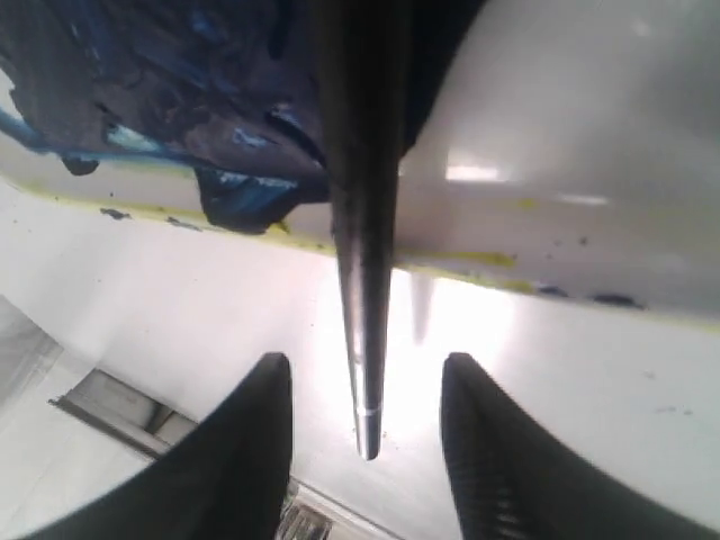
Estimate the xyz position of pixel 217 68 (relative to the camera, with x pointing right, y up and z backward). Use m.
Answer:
(-0.027, 0.033, -0.105)

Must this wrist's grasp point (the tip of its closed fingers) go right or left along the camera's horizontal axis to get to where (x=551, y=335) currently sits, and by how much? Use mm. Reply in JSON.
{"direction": "right", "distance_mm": 43}

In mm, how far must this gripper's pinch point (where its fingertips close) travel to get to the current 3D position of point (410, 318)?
43

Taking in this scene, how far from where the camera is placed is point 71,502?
1060 mm

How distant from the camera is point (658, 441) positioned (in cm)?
14.5

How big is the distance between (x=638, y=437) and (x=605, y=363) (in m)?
0.035

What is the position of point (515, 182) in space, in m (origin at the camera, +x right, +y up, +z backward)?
(0.026, 0.010, -0.093)

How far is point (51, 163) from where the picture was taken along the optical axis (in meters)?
0.182

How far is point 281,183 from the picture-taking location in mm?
126

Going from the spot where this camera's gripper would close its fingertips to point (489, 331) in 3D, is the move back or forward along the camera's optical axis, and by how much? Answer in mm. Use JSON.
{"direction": "forward", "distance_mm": 22}

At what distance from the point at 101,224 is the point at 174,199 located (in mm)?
96

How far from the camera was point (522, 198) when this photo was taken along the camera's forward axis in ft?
0.309

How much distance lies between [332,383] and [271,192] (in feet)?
0.470

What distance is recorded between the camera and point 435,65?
82mm

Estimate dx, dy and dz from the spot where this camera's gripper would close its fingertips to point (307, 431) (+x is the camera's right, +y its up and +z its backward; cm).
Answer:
(-3.6, -9.2, -24.9)

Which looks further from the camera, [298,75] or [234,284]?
[234,284]

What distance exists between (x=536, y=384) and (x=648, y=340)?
0.045 m

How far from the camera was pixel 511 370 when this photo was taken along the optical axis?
0.154 m

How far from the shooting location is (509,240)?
99mm

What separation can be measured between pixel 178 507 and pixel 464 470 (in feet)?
0.137

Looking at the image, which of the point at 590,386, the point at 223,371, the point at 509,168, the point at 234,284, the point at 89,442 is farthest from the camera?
the point at 89,442

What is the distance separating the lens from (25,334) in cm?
74.1

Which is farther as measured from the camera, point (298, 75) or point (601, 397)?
point (601, 397)

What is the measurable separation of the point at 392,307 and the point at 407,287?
16mm

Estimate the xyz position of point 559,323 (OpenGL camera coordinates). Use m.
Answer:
(0.045, -0.018, -0.124)

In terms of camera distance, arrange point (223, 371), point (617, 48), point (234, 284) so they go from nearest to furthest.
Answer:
point (617, 48) → point (234, 284) → point (223, 371)
